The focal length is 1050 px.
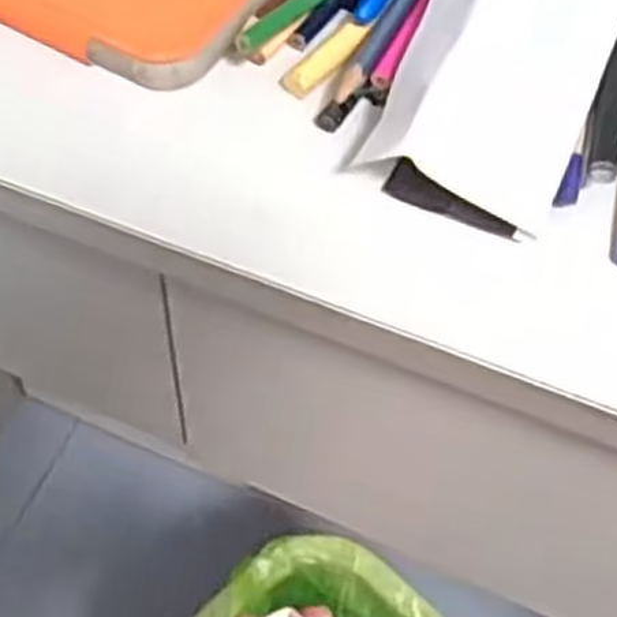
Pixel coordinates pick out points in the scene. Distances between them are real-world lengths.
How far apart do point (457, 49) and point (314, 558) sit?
519 millimetres

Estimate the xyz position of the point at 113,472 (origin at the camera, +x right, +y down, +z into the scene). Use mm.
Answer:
(-196, 165, 1056)

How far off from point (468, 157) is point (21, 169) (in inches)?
8.99

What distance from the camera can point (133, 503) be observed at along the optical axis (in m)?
1.050

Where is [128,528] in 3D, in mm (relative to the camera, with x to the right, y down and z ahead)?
(-178, 216, 1042)

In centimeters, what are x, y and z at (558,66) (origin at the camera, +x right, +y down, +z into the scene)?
(7.5, -7.4, 32.3)

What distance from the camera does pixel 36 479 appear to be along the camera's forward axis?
1.054m

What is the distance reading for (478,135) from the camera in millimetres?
306

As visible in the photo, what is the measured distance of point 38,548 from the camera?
104.2cm

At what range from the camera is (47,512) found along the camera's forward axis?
1.050 metres

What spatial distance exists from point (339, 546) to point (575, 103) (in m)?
0.501

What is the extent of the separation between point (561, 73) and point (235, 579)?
1.692 ft

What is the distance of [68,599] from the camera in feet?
3.368

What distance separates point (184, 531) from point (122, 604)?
90 millimetres

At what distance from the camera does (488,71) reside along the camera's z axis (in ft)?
1.017

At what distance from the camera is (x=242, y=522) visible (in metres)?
1.035

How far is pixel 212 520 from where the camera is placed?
103.7cm
